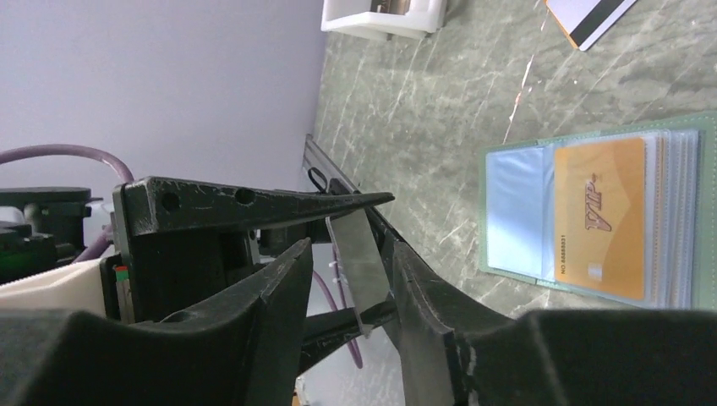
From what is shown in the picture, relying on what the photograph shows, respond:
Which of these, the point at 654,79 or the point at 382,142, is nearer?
the point at 654,79

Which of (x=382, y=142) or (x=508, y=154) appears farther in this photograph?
(x=382, y=142)

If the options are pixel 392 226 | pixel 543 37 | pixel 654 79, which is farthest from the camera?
pixel 392 226

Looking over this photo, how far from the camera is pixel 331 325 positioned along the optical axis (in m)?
0.178

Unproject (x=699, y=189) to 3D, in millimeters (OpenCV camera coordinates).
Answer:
(163, -6, 177)

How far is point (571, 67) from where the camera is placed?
24.3cm

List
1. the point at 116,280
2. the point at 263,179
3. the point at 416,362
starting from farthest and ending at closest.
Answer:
1. the point at 263,179
2. the point at 116,280
3. the point at 416,362

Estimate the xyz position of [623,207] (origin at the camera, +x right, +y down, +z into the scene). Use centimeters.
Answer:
(14.0, 0.3, 19.7)

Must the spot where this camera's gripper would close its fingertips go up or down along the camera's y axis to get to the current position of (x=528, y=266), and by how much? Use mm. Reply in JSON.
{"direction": "down", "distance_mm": 28}

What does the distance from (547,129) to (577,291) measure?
112 mm

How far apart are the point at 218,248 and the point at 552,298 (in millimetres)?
222

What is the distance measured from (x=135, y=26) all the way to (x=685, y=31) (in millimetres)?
696

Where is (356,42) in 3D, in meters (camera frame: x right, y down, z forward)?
(-0.013, -0.244, 0.563)

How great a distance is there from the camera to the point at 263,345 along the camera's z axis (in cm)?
7.8

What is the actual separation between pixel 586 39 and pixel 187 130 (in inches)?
26.01

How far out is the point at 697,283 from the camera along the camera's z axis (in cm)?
17.9

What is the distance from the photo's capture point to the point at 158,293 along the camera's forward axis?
0.141 metres

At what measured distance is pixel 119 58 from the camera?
598 mm

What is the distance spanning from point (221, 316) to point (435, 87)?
0.354 meters

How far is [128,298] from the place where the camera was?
139mm

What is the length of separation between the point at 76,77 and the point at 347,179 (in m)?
0.467

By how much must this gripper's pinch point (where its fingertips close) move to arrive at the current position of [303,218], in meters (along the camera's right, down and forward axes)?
(-0.024, -0.010, 0.028)

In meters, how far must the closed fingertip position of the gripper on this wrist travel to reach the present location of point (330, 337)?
0.052

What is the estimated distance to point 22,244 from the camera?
8.20 inches

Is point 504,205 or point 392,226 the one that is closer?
point 504,205

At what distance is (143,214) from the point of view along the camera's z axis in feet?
0.444

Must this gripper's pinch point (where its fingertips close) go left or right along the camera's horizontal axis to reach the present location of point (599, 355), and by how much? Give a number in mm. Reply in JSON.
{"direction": "right", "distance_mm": 25}
